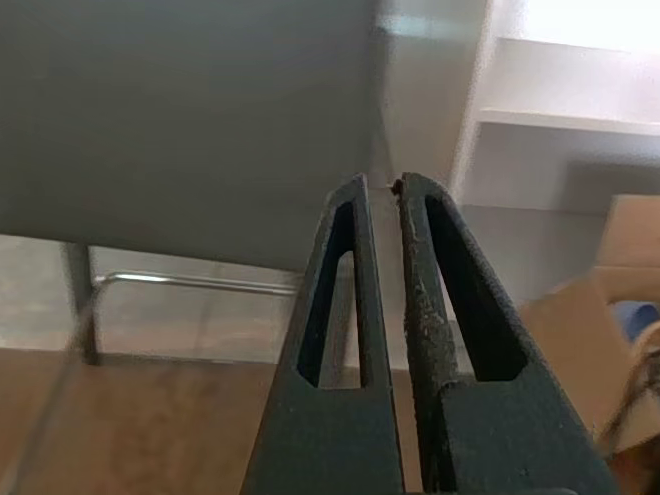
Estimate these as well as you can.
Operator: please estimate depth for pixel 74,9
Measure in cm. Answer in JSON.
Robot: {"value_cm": 30.9}
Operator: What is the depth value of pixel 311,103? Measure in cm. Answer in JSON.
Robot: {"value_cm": 32.8}
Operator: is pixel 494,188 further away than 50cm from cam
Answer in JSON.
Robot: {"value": true}
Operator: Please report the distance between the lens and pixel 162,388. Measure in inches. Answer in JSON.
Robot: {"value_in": 38.7}
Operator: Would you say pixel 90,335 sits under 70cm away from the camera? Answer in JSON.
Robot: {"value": false}
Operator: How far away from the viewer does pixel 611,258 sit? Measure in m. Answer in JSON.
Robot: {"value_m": 0.927}
